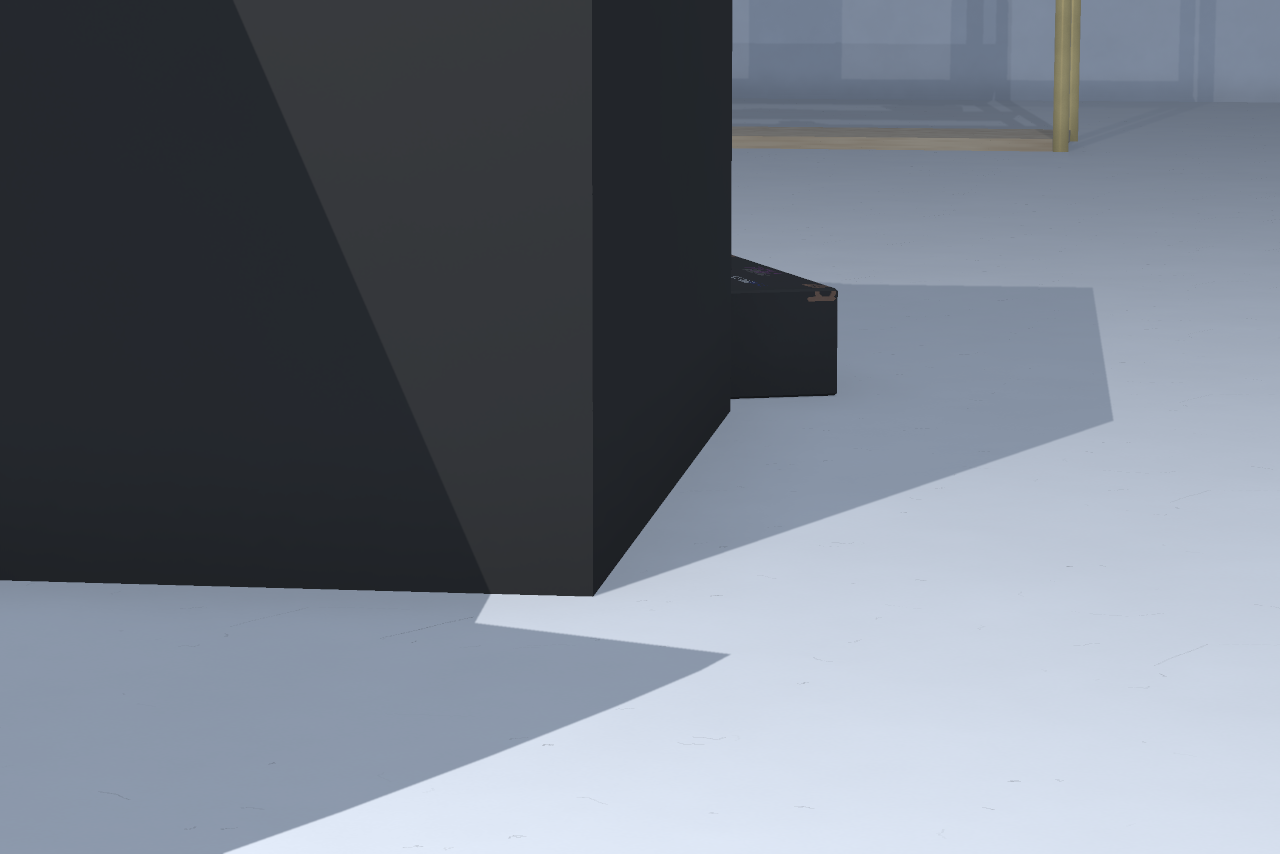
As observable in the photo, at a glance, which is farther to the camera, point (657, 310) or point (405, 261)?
point (657, 310)

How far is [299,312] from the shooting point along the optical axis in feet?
2.208

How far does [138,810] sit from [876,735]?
0.451ft

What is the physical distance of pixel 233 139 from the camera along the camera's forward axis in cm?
66.9

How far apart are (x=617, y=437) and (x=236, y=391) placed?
0.303 feet

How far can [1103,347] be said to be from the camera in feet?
3.730

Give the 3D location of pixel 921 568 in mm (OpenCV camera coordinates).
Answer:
(67, 34, 706)

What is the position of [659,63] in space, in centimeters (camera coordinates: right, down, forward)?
(0.5, -9.4, 77.1)

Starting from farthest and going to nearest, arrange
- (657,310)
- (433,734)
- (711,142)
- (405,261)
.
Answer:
1. (711,142)
2. (657,310)
3. (405,261)
4. (433,734)

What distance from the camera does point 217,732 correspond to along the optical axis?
0.551 metres

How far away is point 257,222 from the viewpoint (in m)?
0.671

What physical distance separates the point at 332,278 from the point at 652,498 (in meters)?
0.137

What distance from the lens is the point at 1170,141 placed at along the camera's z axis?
2.636m

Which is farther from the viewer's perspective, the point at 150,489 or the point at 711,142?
the point at 711,142

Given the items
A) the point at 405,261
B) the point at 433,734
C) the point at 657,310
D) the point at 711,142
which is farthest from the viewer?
the point at 711,142

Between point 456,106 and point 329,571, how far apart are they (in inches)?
4.35

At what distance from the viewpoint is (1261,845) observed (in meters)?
0.479

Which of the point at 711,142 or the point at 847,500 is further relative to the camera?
the point at 711,142

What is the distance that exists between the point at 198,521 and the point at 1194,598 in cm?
22.8

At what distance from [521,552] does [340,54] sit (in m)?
0.119

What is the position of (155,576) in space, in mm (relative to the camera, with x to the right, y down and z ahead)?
(-112, 35, 687)

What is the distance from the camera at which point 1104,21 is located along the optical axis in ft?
11.606

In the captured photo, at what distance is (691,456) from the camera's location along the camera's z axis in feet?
2.822
